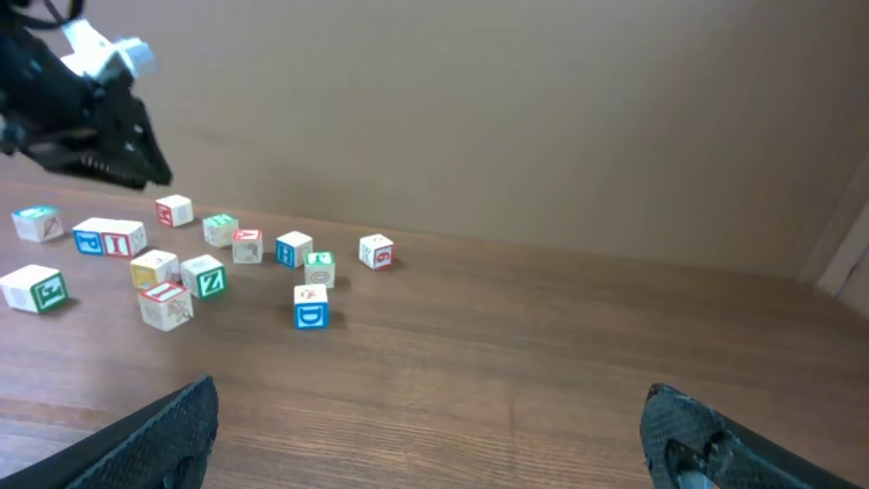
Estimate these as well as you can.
does the pale wooden cube at column 164, row 300 fall within 50 cm of gripper tips
Return JSON.
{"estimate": true}

